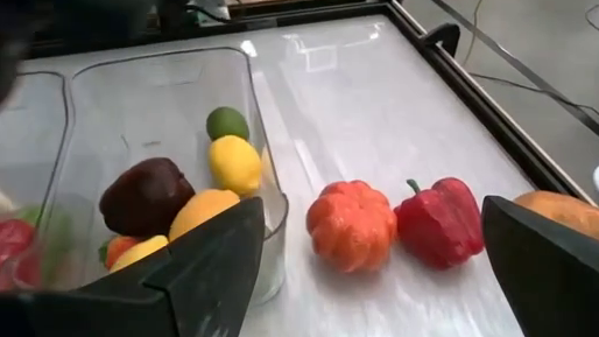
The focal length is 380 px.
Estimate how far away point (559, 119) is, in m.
2.081
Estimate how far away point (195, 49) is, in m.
0.613
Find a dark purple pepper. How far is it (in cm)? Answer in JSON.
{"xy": [147, 197], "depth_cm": 32.5}
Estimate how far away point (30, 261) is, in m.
0.246
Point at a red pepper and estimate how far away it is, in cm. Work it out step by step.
Location: (441, 222)
Opposite edges: (428, 189), (453, 266)
Span in the image = sqrt((453 - 428)^2 + (266 - 189)^2) = 81 px
Actual span ≈ 7.0 cm
Distance = focal length * actual span / span in the image = 380 * 7.0 / 81 = 32.8 cm
